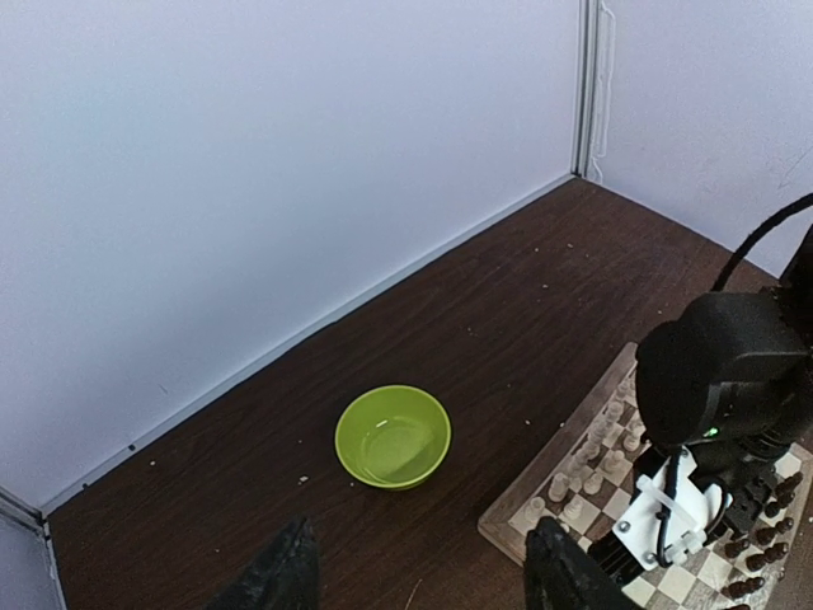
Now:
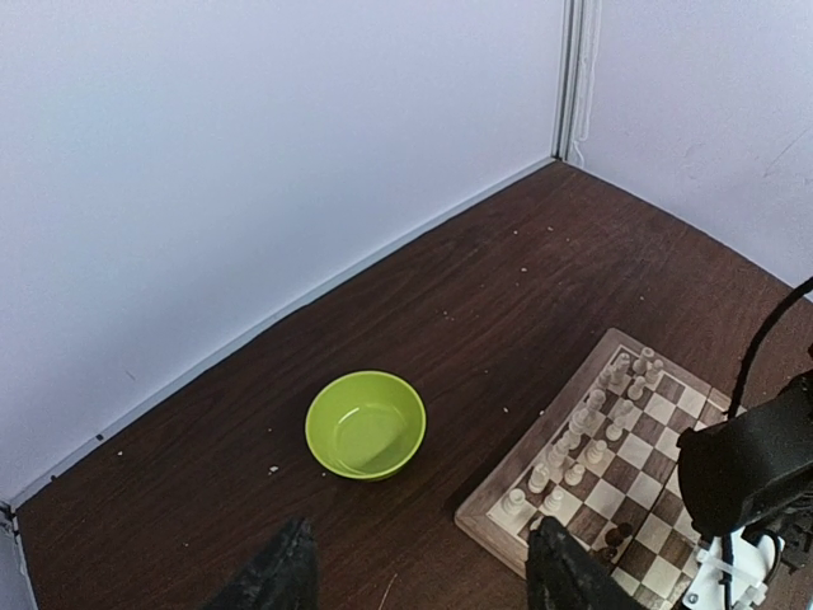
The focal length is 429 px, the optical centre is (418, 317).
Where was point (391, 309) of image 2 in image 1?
[417, 326]
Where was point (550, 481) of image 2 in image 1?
[570, 490]
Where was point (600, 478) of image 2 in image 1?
[618, 487]
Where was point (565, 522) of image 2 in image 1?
[583, 529]
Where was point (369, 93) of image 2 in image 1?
[392, 117]
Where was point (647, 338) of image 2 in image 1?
hidden
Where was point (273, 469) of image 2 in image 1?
[303, 479]
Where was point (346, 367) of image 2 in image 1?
[373, 382]
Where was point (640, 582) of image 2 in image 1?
[656, 588]
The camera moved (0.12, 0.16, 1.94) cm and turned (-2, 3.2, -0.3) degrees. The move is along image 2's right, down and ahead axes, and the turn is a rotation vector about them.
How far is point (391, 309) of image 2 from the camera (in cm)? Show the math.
In image 1: (417, 326)
Lens distortion: small
Corrected for the turn = (417, 326) rotated by (2, -3.2, 0.3) degrees = (393, 311)
Shift in x = 393 - 391 = 2 px, too small to triangulate
Depth ≈ 55.2 cm
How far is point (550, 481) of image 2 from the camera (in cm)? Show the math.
In image 1: (570, 490)
Lens distortion: too large to triangulate
Depth ≈ 36.0 cm
